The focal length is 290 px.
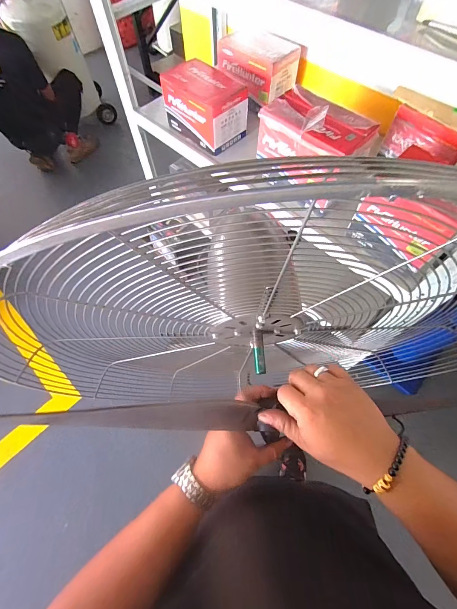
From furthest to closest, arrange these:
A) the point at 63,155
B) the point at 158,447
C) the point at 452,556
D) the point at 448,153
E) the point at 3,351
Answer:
1. the point at 63,155
2. the point at 158,447
3. the point at 448,153
4. the point at 3,351
5. the point at 452,556

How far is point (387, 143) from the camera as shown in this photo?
3.231 ft

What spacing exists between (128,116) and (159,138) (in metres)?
0.171

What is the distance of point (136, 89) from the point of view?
4.030 ft

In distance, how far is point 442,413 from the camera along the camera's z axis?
1580 mm

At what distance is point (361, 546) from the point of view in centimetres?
38.8

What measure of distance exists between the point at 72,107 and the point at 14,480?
7.112 ft

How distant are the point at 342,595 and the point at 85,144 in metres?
2.567

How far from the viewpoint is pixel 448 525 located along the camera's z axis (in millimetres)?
281

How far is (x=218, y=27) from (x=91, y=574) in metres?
1.883

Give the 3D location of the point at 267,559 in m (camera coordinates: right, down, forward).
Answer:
(0.054, 0.348, 0.399)

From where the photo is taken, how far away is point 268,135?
919 millimetres

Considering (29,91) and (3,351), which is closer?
(3,351)

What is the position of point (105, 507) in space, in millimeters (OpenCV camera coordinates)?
(-525, 873, 1255)

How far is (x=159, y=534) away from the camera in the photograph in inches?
13.00

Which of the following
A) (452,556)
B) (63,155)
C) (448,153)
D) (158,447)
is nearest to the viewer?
(452,556)

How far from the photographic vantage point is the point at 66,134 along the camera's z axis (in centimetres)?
196.9

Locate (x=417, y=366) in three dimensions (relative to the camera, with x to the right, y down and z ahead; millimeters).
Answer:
(363, 120, 564)

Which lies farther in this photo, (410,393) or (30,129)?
(30,129)

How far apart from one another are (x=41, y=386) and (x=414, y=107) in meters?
1.182

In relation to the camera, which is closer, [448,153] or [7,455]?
[448,153]

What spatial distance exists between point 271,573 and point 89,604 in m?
0.228

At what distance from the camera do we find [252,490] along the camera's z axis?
0.438 meters
